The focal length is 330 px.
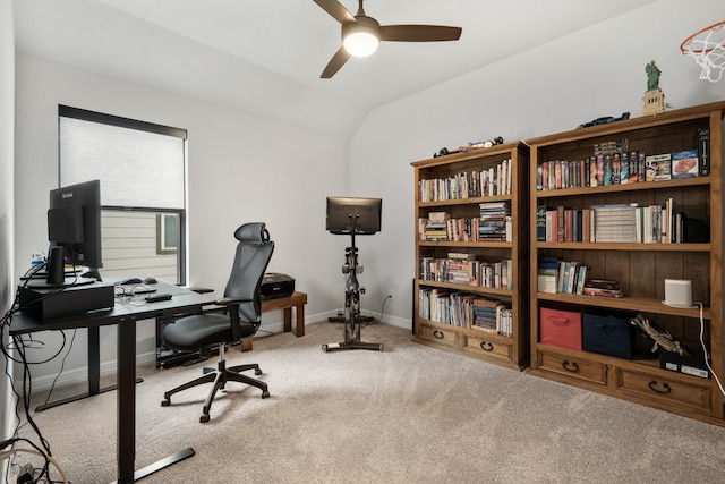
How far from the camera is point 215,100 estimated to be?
3373mm

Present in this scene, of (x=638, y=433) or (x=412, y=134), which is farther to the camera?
(x=412, y=134)

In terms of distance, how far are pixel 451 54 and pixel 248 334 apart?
9.88ft

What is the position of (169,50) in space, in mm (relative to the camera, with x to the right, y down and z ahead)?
(-1630, -1616, 2785)

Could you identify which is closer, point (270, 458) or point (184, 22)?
point (270, 458)

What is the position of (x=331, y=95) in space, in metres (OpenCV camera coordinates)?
(-0.37, -1.75, 3.95)

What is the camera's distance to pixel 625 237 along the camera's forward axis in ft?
7.68

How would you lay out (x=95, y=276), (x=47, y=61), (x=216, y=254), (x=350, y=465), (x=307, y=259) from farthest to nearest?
(x=307, y=259), (x=216, y=254), (x=47, y=61), (x=95, y=276), (x=350, y=465)

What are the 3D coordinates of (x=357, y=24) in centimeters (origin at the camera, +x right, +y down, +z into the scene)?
(-3, -127, 193)

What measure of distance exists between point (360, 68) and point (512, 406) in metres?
3.25

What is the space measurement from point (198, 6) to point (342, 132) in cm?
233

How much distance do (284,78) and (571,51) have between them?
270 centimetres

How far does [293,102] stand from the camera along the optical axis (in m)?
3.79

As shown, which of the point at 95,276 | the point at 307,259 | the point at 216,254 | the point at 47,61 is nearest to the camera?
the point at 95,276

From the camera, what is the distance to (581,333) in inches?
97.7

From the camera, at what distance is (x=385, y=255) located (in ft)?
14.0

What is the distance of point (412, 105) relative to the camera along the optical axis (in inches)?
156

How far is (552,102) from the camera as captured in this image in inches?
115

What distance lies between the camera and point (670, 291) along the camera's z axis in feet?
7.01

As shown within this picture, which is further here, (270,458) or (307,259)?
(307,259)

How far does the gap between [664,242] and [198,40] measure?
385 centimetres

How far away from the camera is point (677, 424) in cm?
197

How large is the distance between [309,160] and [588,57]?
119 inches
